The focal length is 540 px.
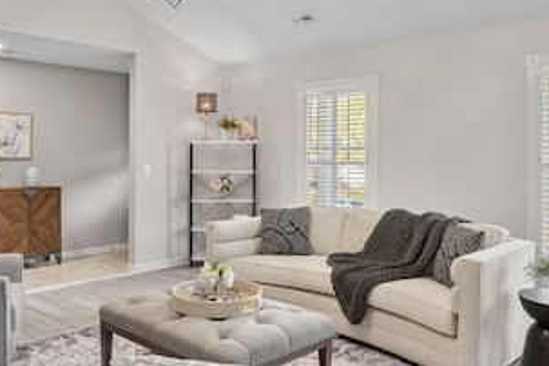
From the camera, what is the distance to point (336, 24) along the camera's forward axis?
5.07 metres

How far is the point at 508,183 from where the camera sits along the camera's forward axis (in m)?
4.51

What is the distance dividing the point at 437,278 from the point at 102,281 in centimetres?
333

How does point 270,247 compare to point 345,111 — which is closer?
point 270,247

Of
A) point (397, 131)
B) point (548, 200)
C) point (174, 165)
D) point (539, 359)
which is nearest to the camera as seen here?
point (539, 359)

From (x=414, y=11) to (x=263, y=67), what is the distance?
217 centimetres

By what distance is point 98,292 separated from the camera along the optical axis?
4925mm

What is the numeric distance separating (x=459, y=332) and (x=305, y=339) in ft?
2.93

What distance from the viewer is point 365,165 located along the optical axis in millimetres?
5480

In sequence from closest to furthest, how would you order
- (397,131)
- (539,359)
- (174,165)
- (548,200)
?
(539,359) < (548,200) < (397,131) < (174,165)

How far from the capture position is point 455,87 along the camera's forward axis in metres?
4.79

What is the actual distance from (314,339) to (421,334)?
0.81 metres

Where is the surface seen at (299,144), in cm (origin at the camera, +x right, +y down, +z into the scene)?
(27, -44, 600)

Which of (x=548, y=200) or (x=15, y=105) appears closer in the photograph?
(x=548, y=200)

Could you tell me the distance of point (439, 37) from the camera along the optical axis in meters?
4.88

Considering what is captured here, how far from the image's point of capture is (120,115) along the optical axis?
7.24 metres

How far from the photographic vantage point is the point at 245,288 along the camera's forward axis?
3118 mm

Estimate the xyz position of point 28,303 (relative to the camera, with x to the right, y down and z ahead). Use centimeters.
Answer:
(-209, 101, 449)

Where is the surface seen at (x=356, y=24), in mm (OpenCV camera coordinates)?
(749, -1485, 5000)

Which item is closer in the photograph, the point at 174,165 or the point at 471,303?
the point at 471,303

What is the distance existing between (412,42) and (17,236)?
15.0 ft

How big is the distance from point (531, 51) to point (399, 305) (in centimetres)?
244

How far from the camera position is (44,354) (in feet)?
11.1
